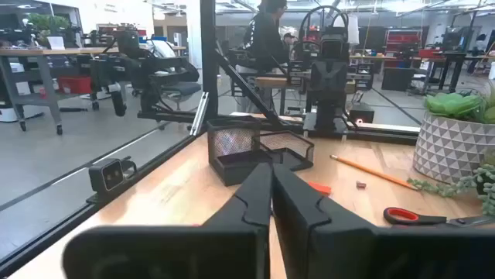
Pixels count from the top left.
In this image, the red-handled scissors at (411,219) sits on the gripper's right.
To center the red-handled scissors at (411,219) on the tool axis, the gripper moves 24.1 centimeters right and 19.2 centimeters down.
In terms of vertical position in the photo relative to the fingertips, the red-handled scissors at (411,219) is further down.
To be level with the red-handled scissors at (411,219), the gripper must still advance 21.6 centimeters.
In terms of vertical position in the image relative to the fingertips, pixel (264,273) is further down.
